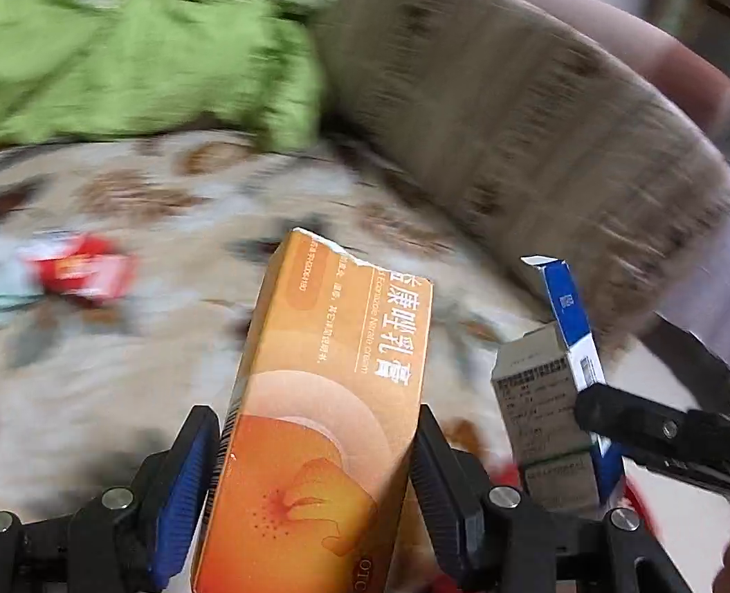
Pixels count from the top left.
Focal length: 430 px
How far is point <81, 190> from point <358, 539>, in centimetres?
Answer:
About 48.6cm, straight-line.
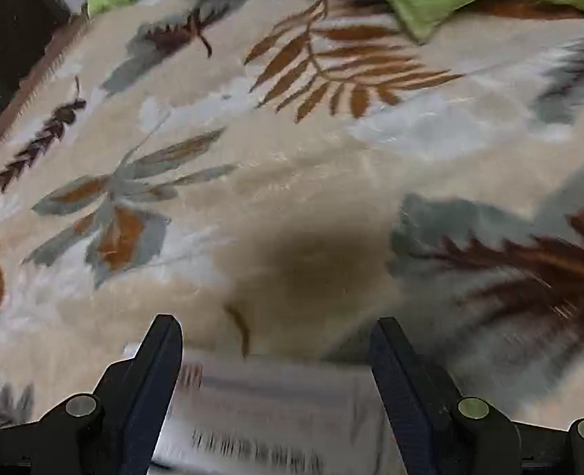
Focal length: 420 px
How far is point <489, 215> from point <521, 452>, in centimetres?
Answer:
About 12.4cm, straight-line.
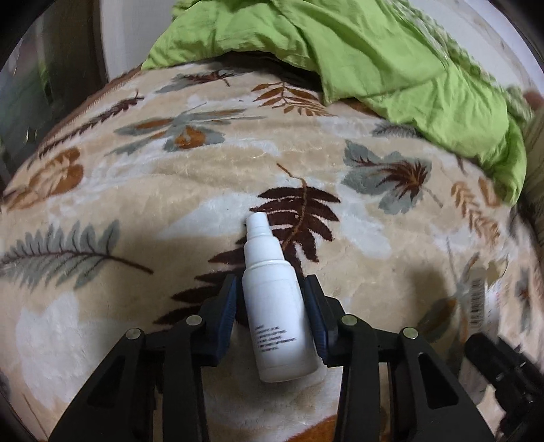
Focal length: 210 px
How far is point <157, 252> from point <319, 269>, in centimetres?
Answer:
About 10.4cm, straight-line.
